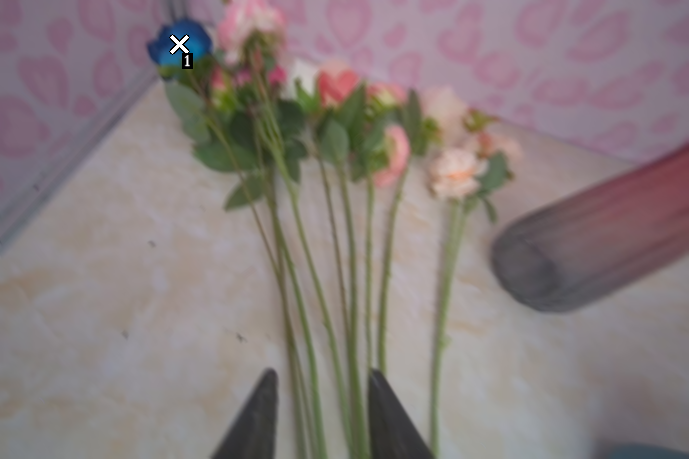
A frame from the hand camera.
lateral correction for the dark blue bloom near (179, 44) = left
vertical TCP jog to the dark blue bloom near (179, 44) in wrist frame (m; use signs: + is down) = -0.126
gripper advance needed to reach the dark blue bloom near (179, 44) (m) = 0.295
